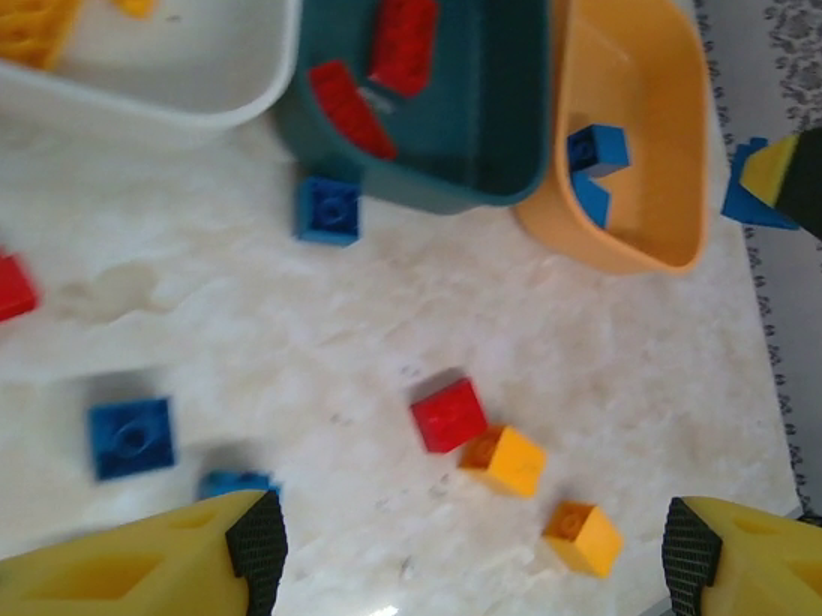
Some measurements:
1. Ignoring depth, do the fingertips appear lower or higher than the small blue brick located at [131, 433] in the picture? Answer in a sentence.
The fingertips are lower in the picture.
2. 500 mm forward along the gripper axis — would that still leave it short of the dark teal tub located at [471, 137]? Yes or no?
No.
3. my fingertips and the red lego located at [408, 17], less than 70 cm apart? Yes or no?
Yes.
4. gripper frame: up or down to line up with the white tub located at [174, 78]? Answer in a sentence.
In the tool frame, pointing straight at the white tub located at [174, 78] requires the gripper to move up.
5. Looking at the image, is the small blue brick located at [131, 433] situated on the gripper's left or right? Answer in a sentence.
Relative to the end effector, the small blue brick located at [131, 433] falls on the left.
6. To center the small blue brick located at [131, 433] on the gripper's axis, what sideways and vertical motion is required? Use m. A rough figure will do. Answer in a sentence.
The sideways and vertical offset from the gripper's axis to the small blue brick located at [131, 433] is 0.15 m to the left and 0.09 m down.
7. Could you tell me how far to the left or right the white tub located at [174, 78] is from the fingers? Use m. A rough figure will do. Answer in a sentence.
Centering the tool tip on the white tub located at [174, 78] calls for a sideways translation of 0.16 m to the left.
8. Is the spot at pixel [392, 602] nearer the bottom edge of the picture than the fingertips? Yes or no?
Yes.
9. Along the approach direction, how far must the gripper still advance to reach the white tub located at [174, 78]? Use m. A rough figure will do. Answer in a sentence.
The white tub located at [174, 78] lies ahead of the gripper tips, along the gripper axis, by 0.26 m.
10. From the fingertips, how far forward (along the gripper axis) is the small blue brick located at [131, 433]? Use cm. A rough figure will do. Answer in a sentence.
The gripper's remaining advance to be level with the small blue brick located at [131, 433] is 13 cm.
